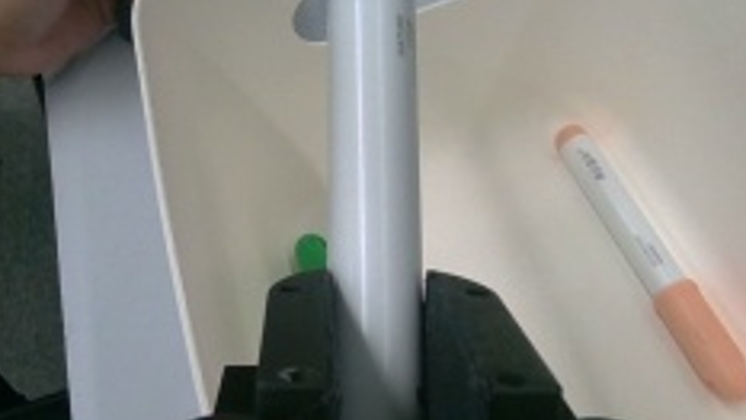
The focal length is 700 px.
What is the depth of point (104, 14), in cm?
39.1
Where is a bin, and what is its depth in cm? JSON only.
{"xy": [709, 24], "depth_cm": 23.7}
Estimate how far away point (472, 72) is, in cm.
29.6
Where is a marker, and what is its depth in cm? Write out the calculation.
Location: (686, 315)
Opposite edges: (567, 130), (742, 398)
Apparent span = sqrt((742 - 567)^2 + (398 - 130)^2) = 320 px
Real span: about 13.0 cm
Distance from the camera = focal length * real span / apparent span = 700 * 13.0 / 320 = 28.4 cm
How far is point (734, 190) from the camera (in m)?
0.253
